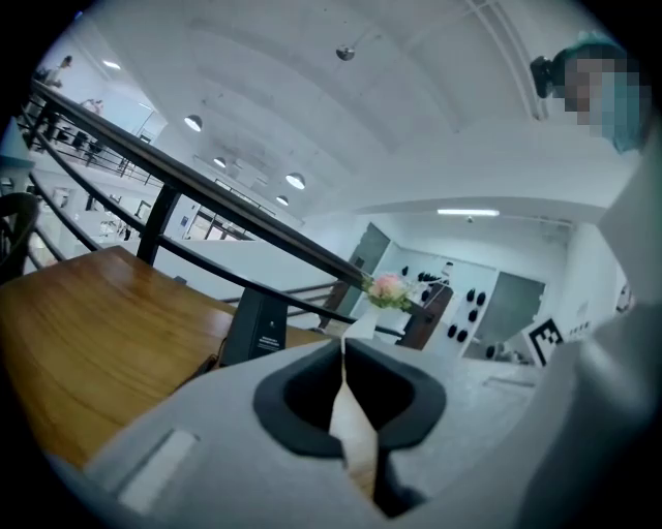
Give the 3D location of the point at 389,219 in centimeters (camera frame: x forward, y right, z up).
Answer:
(426.4, 157.3, 126.8)

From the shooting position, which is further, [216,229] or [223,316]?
[216,229]

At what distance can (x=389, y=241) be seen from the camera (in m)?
4.597

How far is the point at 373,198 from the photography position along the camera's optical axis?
9.220ft

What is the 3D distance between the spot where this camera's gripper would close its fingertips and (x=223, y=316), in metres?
0.444

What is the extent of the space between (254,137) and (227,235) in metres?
3.594

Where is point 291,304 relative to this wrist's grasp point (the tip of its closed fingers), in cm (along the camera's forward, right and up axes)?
(54.8, -19.7, -12.5)

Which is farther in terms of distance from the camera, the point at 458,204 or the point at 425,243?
the point at 425,243

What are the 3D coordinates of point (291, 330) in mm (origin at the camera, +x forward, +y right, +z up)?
(547, -162, -249)

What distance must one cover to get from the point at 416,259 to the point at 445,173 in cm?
280.4

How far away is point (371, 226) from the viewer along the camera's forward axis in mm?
4155

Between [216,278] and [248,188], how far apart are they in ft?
17.680

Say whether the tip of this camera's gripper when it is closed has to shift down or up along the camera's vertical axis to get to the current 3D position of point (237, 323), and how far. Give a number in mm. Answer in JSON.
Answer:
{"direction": "down", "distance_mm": 76}

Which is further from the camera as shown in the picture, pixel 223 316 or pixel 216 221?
pixel 216 221

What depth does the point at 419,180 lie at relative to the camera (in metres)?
2.014

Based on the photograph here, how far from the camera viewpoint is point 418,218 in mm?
4184

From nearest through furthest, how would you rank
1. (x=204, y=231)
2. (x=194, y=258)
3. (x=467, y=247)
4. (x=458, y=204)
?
(x=194, y=258), (x=458, y=204), (x=467, y=247), (x=204, y=231)

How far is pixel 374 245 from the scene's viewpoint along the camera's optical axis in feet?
14.204

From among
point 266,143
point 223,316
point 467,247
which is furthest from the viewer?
point 266,143

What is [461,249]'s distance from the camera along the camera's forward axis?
120.49 inches

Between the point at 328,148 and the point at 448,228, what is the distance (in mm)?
3743

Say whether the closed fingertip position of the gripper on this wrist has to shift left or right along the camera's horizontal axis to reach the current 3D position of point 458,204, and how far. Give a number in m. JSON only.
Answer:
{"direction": "right", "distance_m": 1.511}

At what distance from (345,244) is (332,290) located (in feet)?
4.932

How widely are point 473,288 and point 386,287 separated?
3601mm

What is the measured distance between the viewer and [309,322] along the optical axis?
101.55 inches

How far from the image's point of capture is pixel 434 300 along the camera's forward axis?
4.294 feet

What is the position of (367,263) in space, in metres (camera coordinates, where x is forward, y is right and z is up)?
(4.309, 0.927, -0.011)
